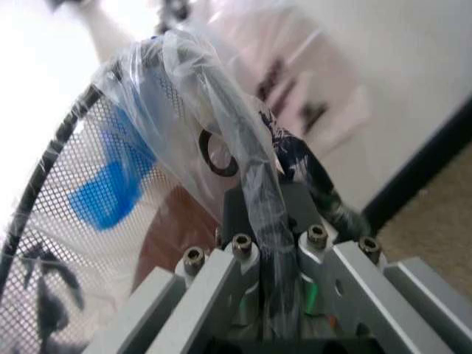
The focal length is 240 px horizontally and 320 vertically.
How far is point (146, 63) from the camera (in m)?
0.132
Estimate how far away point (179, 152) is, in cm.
15.0
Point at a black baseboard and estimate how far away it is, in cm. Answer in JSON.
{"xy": [454, 136], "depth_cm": 37.0}
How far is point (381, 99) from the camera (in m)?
0.359
